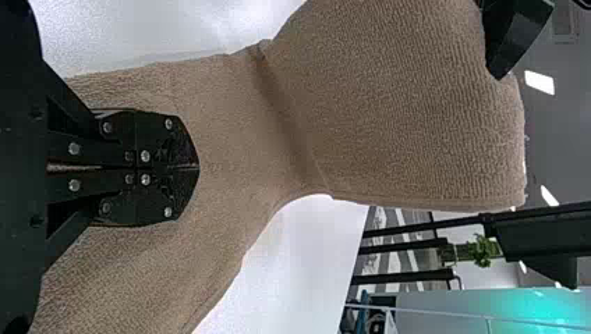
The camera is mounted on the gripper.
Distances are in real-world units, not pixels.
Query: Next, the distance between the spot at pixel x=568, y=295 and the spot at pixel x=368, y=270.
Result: 1.66 metres.
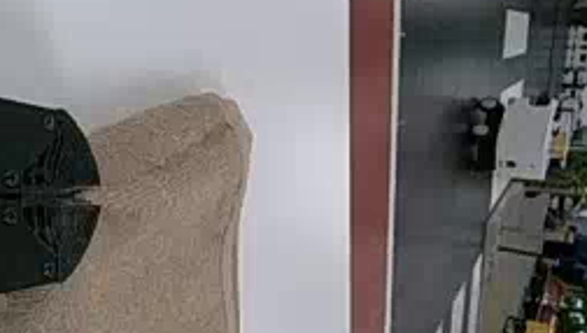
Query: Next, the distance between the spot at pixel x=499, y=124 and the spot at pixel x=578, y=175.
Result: 4.20 metres.
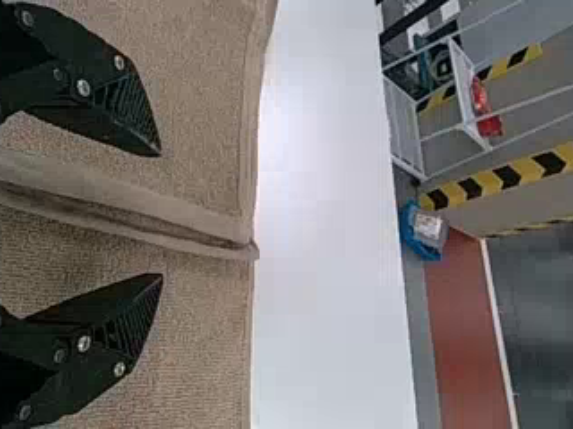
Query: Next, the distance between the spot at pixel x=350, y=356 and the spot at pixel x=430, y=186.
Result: 2.02 metres.
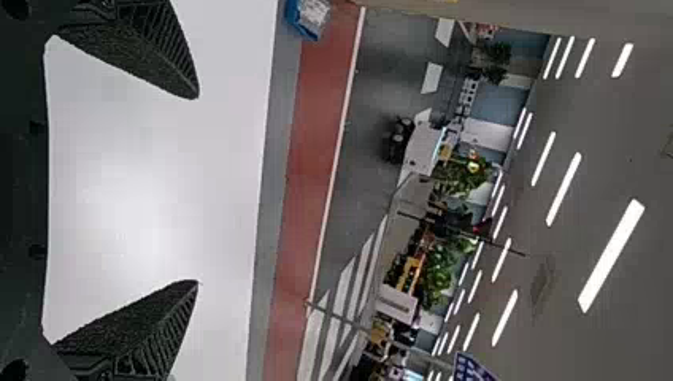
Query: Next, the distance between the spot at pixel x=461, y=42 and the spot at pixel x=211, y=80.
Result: 10.68 metres.
